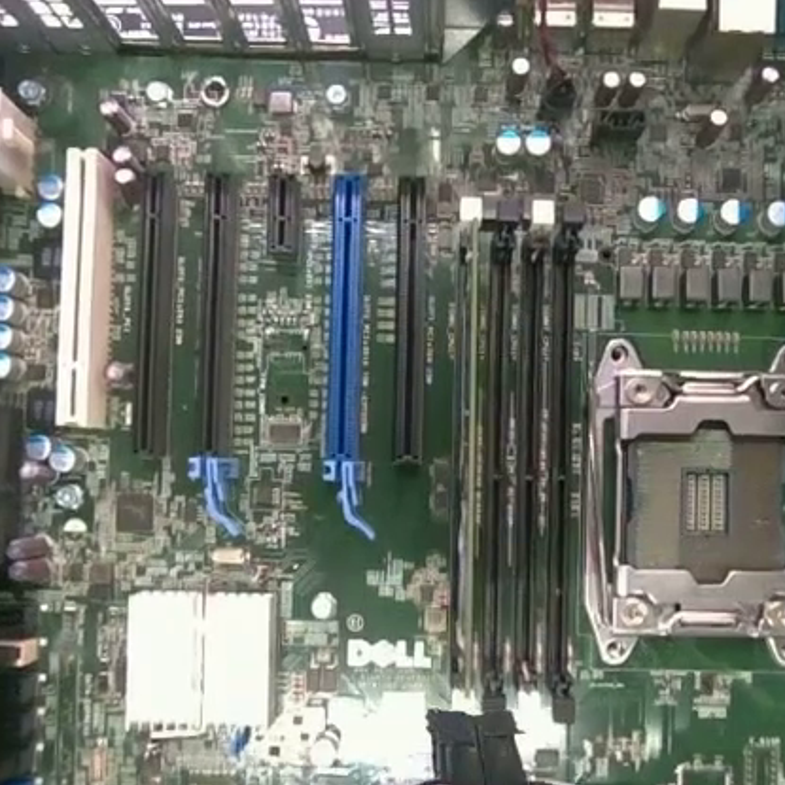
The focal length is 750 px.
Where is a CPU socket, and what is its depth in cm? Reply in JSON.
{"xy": [710, 532], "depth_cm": 23.6}
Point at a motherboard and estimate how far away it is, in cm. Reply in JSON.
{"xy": [528, 375], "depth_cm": 23.8}
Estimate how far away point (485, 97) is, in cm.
24.3
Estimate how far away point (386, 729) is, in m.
0.236
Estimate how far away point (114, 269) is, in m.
0.239
